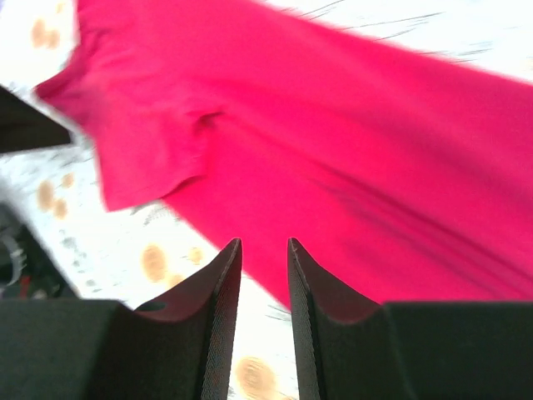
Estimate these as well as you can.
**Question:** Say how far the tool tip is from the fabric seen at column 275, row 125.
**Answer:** ~0.128 m

